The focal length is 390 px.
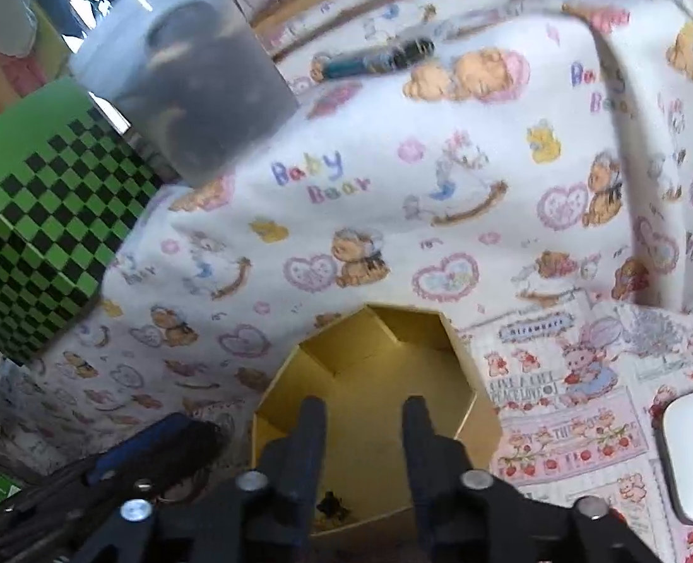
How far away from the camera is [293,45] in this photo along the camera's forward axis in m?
0.22

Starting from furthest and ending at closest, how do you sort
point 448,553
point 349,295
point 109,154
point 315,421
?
1. point 109,154
2. point 349,295
3. point 315,421
4. point 448,553

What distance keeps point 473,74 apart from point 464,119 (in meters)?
0.02

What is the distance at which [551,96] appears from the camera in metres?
0.13

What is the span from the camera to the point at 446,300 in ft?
0.69

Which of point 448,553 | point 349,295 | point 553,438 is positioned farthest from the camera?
point 349,295

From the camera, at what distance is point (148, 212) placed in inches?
8.89

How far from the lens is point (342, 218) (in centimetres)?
17.7

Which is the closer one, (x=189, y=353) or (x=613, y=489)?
(x=613, y=489)

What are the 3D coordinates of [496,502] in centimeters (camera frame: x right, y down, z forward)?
(3.2, 4.7, 6.8)

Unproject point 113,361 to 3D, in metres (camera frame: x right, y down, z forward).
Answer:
(-0.190, 0.061, 0.268)

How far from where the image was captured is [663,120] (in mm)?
110

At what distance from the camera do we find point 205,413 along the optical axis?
0.29 metres

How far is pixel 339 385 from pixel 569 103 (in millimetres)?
202

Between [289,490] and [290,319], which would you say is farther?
[290,319]

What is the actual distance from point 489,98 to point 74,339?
319 millimetres

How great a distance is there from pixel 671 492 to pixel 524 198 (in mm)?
146

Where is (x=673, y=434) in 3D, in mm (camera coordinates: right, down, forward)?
(138, 62, 109)

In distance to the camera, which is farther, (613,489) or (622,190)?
(622,190)

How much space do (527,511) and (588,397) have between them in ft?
0.37

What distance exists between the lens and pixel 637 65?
0.334 ft

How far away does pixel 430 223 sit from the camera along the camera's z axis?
17.5cm

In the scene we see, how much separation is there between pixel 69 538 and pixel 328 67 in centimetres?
23.7
